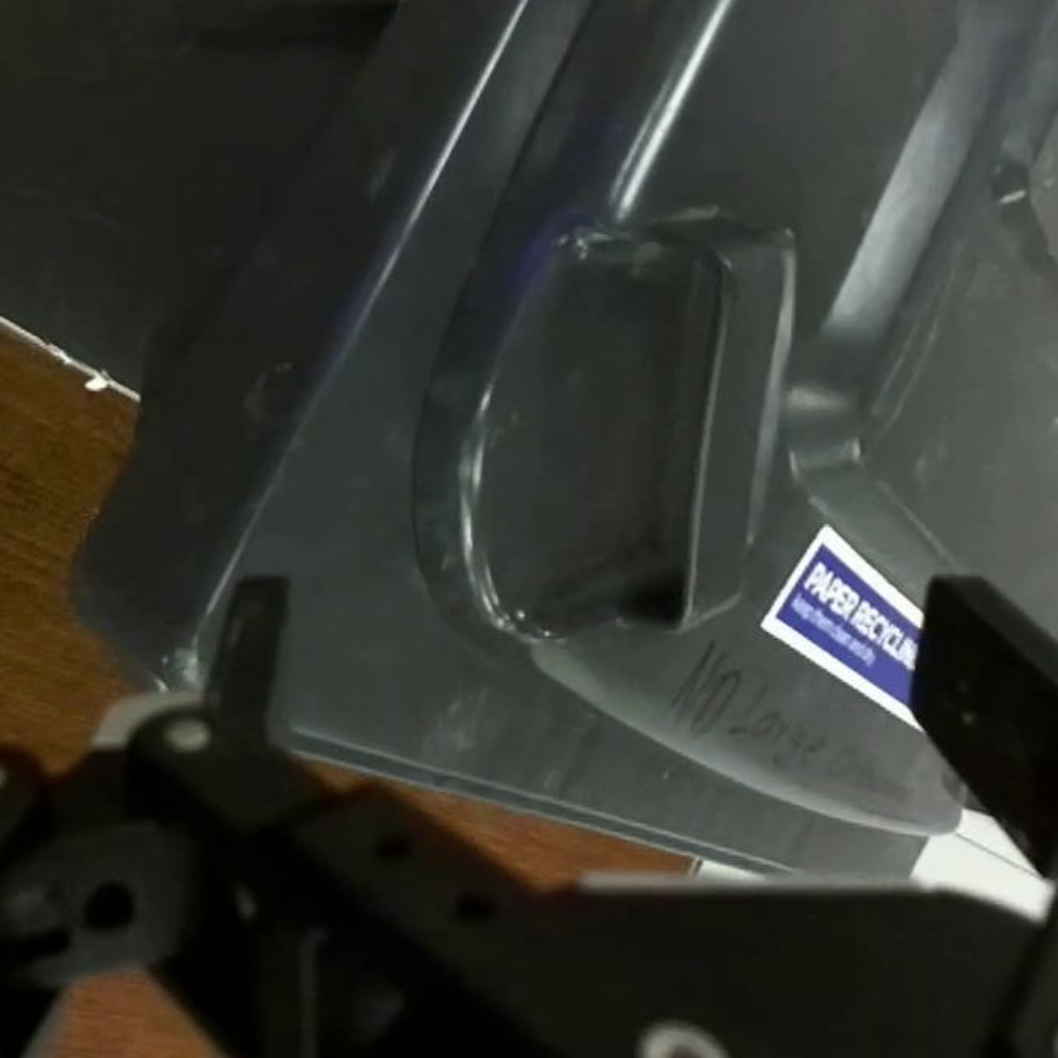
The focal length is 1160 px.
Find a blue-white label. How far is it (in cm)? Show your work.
Pixel: (841, 616)
Opposite edges: (835, 675), (893, 586)
Span in the image = √((893 − 835)² + (675 − 586)²) = 106 px
Real span ≈ 3.4 cm
Depth = focal length × real span / span in the image = 1160 × 3.4 / 106 = 37.2 cm
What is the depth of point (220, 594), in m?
0.256
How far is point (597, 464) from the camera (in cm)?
28.4
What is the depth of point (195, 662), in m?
0.255
